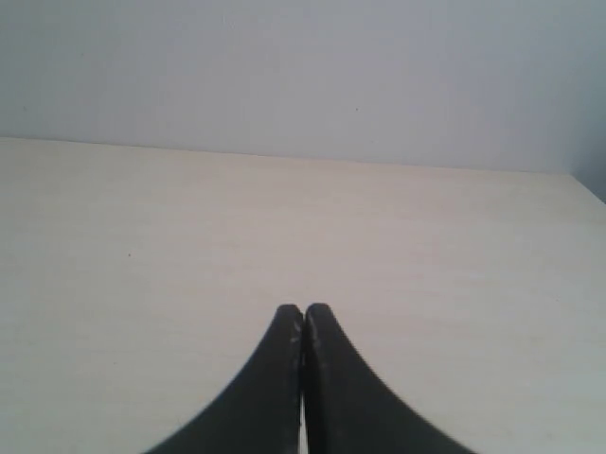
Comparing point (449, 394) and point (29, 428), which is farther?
point (449, 394)

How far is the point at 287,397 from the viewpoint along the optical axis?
3.02 inches

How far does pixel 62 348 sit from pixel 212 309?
0.114 metres

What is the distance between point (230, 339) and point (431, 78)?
44.1 centimetres

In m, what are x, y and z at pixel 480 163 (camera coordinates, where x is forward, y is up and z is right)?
(0.698, 0.069, 0.266)

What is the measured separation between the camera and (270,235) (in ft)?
1.654

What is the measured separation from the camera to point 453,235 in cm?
54.1

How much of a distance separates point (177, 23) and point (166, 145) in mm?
174

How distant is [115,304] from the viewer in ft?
1.294

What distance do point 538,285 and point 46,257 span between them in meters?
0.477

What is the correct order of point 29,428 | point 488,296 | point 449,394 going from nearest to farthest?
point 29,428 → point 449,394 → point 488,296

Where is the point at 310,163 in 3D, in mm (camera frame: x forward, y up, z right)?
(678, 68, 12)

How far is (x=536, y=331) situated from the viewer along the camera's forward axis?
1.353 feet

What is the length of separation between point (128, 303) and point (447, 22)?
1.609 ft

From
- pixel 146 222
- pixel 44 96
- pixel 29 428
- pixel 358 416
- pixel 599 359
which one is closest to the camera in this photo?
pixel 358 416

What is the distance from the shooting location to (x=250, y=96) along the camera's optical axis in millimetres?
640

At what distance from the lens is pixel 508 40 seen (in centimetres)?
59.7

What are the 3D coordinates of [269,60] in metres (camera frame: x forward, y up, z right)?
(0.611, 0.196, -0.042)

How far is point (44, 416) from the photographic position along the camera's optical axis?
0.301 m

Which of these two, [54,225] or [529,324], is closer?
[529,324]

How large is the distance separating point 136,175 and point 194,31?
196 mm

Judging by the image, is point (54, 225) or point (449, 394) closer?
point (449, 394)

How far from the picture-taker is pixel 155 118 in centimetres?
65.9
